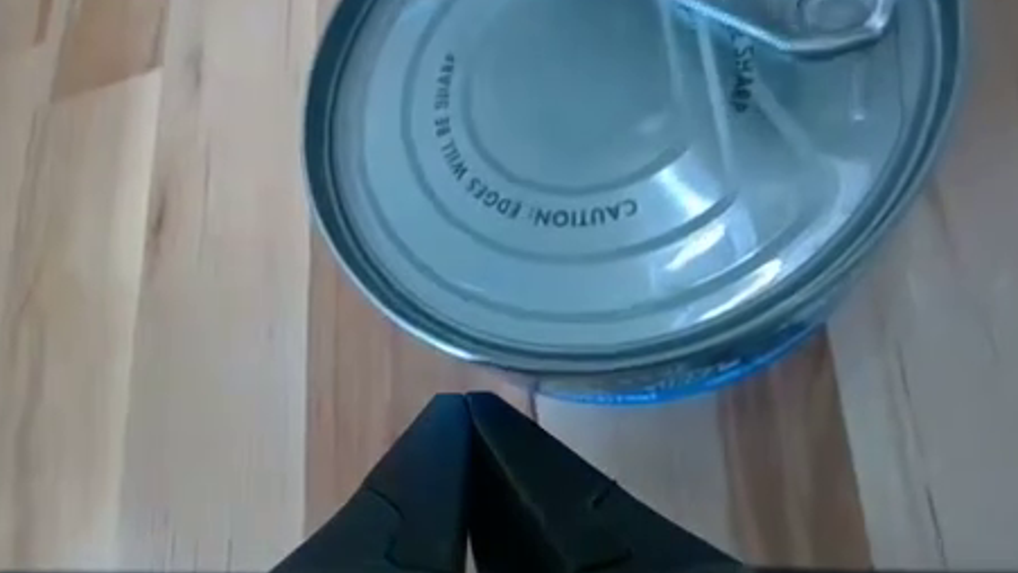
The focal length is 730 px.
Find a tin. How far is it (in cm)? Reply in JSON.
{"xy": [637, 80], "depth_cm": 10.2}
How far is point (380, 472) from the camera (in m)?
0.078
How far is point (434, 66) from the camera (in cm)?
11.6
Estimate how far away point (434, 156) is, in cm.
11.1
